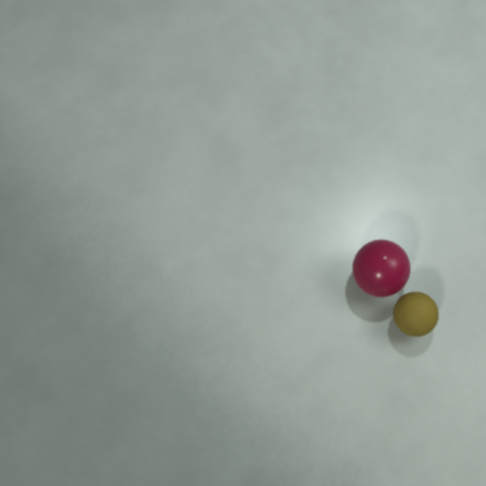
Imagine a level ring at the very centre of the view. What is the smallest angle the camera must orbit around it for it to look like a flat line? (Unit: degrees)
67°.

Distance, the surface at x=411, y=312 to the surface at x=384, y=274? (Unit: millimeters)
44 mm.

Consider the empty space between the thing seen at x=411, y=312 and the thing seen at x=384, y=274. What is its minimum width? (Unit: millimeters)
5 mm.

